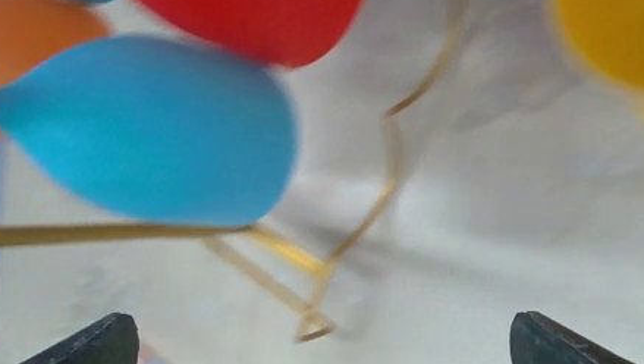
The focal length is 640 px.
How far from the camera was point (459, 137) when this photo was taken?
42.9cm

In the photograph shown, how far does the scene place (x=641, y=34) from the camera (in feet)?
0.979

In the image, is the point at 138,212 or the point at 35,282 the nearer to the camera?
the point at 138,212

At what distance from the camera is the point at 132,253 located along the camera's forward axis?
601 millimetres

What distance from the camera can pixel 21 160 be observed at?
704 mm

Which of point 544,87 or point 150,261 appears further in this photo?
point 150,261

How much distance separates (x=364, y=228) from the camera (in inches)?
18.30

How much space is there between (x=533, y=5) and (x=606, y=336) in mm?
208

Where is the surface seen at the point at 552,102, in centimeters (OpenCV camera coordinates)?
(14.1, -4.8, 39.7)

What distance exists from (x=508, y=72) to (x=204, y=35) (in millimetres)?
229

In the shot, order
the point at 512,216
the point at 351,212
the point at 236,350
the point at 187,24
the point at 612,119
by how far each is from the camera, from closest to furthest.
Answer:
the point at 187,24
the point at 612,119
the point at 512,216
the point at 351,212
the point at 236,350

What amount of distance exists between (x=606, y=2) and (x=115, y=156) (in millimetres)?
202

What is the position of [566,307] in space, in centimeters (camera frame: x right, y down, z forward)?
(15.1, 7.7, 38.4)

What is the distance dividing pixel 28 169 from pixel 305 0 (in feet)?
1.781

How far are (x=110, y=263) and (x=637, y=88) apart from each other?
1.707 feet

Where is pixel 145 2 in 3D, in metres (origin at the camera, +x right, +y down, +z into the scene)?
(-0.063, -0.063, 0.236)

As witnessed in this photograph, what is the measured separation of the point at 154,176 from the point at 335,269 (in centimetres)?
25.7

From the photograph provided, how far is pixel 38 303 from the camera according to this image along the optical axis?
682 mm

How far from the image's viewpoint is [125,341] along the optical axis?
0.139 meters

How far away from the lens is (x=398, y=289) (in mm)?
448

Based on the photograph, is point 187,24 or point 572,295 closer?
point 187,24

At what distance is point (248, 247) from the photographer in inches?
20.63

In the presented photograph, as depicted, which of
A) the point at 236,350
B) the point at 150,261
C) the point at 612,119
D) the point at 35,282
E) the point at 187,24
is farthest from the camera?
the point at 35,282
